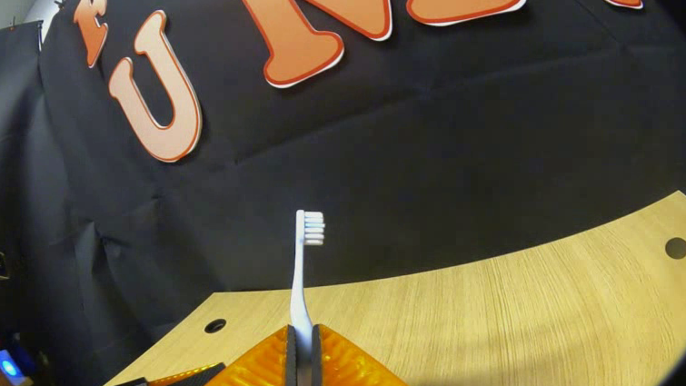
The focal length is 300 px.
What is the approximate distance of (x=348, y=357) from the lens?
0.105 meters

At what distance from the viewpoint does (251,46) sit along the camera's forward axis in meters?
0.354

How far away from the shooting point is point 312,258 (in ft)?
1.730

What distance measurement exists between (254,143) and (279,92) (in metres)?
0.105

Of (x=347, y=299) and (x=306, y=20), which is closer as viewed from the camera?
(x=306, y=20)

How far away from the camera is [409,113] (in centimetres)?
35.2

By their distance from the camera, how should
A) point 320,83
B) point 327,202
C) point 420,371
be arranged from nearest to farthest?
point 420,371
point 320,83
point 327,202

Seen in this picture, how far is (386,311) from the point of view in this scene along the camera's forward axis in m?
0.429

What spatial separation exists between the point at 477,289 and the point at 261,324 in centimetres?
40.3

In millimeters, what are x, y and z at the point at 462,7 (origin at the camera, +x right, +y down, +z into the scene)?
(151, -242, 254)

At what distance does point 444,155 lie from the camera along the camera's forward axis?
1.201 feet

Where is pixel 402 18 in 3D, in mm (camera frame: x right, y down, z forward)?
(80, -233, 285)

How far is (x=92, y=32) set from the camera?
42.4 cm

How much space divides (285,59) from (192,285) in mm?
644

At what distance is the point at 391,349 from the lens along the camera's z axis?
34.4cm

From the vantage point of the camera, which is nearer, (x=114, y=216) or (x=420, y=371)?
(x=420, y=371)

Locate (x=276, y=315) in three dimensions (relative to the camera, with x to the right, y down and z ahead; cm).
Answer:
(-12.5, 27.7, 52.3)

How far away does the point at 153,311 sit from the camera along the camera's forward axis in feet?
2.117

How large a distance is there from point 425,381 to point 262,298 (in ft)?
1.423

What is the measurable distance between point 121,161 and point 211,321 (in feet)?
1.636

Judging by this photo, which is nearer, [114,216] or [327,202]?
[327,202]

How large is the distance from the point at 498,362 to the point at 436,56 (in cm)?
40.8

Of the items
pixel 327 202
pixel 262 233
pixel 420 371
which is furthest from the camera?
pixel 262 233
